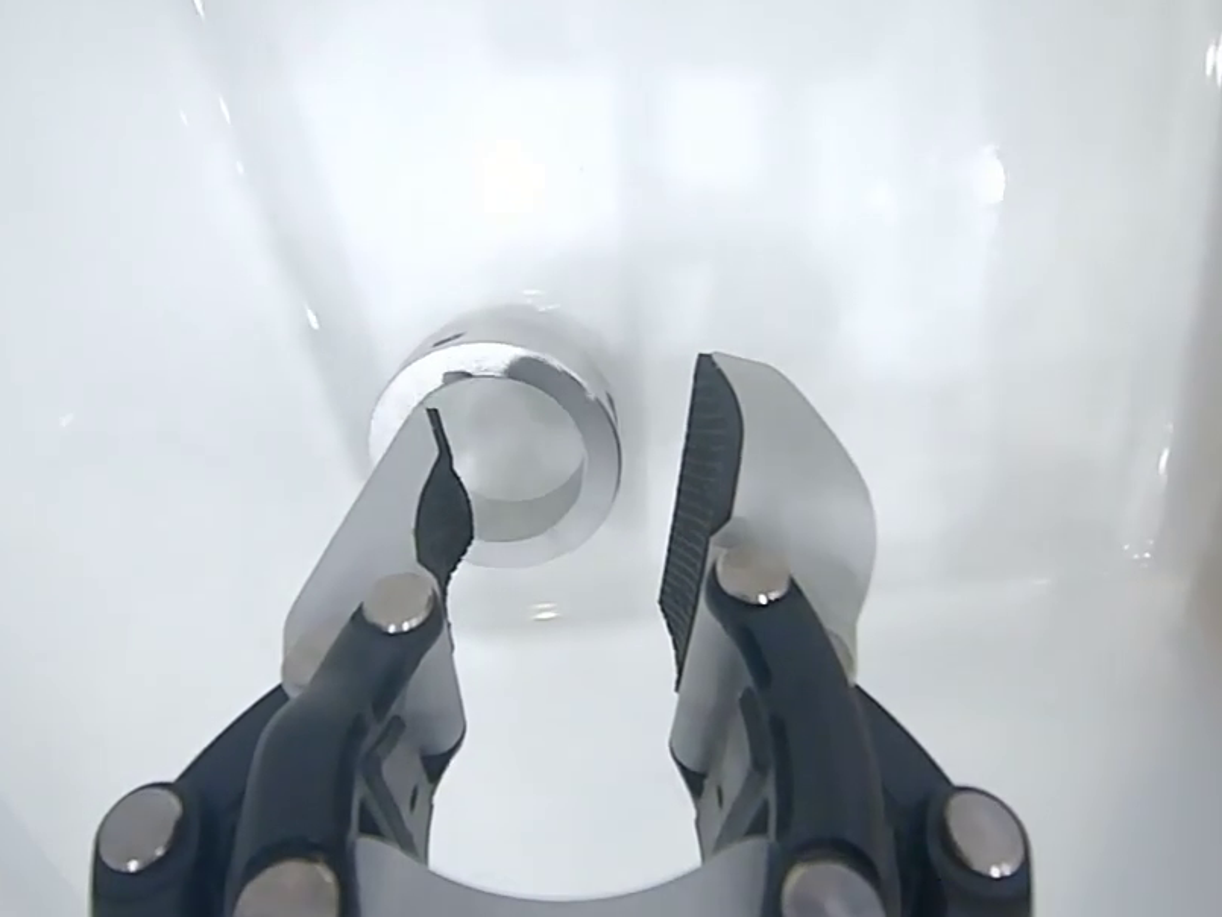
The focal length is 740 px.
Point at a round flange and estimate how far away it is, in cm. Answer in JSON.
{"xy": [519, 390], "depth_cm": 14.6}
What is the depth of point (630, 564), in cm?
16.6
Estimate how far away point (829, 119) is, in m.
0.128
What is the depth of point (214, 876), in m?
0.066
